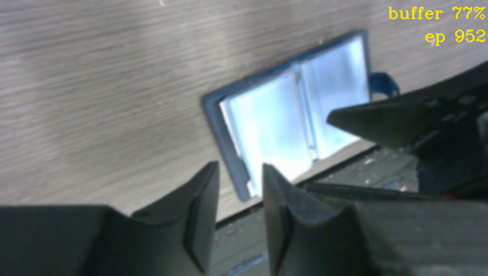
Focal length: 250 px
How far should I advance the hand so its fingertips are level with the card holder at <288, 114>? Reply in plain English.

The approach-axis offset between the TCP and the card holder at <288, 114> is 6.3 cm.

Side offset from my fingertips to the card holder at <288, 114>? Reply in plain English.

The side-to-side move that centers the gripper on the card holder at <288, 114> is 3.9 cm right.

